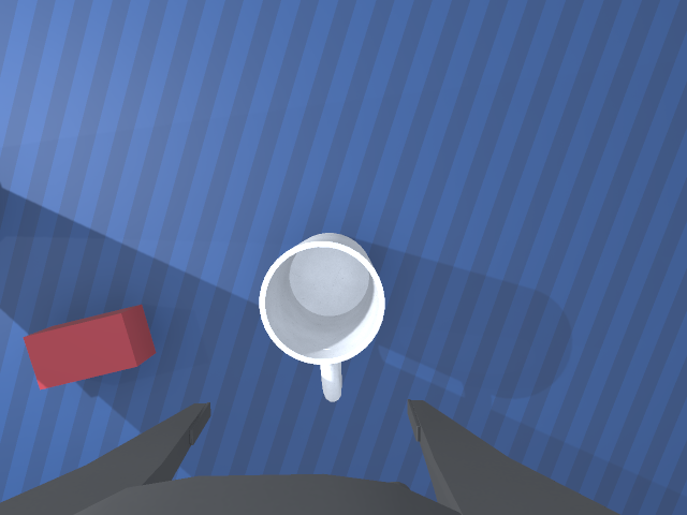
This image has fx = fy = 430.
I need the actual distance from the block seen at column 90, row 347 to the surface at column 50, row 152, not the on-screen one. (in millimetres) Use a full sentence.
The surface at column 50, row 152 lies at a distance from the block seen at column 90, row 347 of about 145 mm.

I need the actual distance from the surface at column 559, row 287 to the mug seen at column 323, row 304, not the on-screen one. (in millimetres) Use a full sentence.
The mug seen at column 323, row 304 lies at a distance from the surface at column 559, row 287 of about 178 mm.

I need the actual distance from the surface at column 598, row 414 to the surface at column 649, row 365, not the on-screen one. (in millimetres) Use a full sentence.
The surface at column 649, row 365 lies at a distance from the surface at column 598, row 414 of about 54 mm.

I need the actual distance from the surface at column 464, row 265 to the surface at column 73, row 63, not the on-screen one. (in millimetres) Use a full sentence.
The surface at column 73, row 63 lies at a distance from the surface at column 464, row 265 of about 320 mm.

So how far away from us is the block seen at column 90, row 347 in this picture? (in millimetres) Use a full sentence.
Relative to the camera, the block seen at column 90, row 347 sits at a depth of 301 mm.

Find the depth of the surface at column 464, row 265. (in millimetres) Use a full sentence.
The surface at column 464, row 265 lies at roughly 324 mm from the camera.

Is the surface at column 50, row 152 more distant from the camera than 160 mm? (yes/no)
Yes

